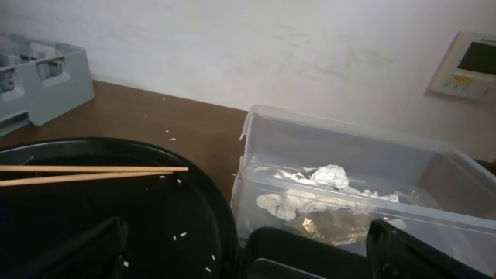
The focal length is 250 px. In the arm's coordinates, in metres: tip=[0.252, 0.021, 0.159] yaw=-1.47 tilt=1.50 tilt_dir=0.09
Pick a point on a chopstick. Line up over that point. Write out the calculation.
Chopstick: at (76, 177)
Spot straight below the gripper: below the picture
Error right in the picture: about -0.202 m
Error up in the picture: about 0.197 m
Picture right, in the arm's axes = (cos(yaw), sin(yaw)) = (cos(-1.47), sin(-1.47)) = (0.101, -0.995)
Picture up, in the arm's axes = (-sin(yaw), cos(yaw)) = (0.995, 0.101)
Move = error right * picture right + error up * picture up = -0.202 * (0.101, -0.995) + 0.197 * (0.995, 0.101) = (0.176, 0.221) m
New position = tip + move = (0.252, 0.021) + (0.176, 0.221) = (0.428, 0.242) m
Distance to move = sqrt(0.176^2 + 0.221^2) = 0.283 m
Already lined up (within 0.02 m)? 0.283 >= 0.02, so no
